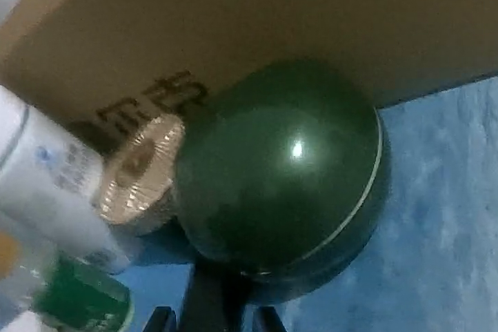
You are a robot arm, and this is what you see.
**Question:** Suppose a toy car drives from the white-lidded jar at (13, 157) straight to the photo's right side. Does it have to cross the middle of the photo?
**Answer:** Yes

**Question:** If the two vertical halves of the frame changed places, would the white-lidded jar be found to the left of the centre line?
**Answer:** No

